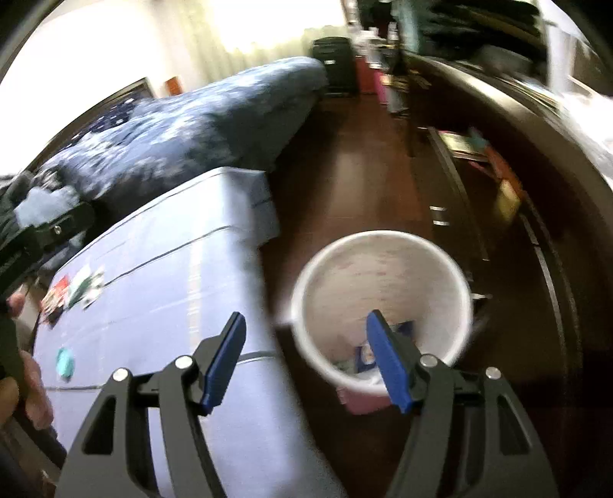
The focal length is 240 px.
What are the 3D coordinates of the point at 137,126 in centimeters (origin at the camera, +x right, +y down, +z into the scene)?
(-76.4, -57.4, 73.5)

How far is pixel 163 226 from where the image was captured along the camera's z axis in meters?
0.317

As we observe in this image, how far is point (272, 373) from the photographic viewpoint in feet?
0.535

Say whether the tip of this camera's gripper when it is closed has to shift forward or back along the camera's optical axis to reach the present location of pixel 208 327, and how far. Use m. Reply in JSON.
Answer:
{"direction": "forward", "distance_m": 0.063}

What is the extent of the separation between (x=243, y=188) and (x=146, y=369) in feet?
1.193

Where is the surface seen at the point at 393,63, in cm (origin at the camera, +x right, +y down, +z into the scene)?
(54.5, -122.0, 105.7)

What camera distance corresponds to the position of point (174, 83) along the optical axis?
6.868ft

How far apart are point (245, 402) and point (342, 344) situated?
0.359 m

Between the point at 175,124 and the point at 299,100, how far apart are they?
960 millimetres

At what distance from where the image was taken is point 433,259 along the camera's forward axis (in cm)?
29.4

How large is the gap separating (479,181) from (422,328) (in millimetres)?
396

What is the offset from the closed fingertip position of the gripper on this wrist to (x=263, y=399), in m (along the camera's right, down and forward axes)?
(-0.033, 0.069, 0.017)

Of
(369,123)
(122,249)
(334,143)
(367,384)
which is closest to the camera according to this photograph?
(367,384)

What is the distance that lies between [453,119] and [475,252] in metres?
0.553

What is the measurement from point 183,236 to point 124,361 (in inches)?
7.03

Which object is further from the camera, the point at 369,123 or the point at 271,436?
the point at 369,123

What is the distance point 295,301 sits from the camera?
283mm

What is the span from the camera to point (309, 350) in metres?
0.243

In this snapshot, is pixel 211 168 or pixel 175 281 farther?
pixel 211 168

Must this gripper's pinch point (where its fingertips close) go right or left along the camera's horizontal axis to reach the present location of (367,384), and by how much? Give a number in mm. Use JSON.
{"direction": "right", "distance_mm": 59}

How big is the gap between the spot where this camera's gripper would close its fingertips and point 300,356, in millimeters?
579

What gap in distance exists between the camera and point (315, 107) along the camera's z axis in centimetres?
196.2

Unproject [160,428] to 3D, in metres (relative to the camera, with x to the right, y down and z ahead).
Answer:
(-0.129, 0.152, 0.133)

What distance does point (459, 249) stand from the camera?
1.507 ft

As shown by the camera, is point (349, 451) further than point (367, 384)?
Yes

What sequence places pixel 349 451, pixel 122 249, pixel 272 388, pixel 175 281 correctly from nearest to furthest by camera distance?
1. pixel 272 388
2. pixel 175 281
3. pixel 122 249
4. pixel 349 451

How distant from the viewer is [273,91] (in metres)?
0.815
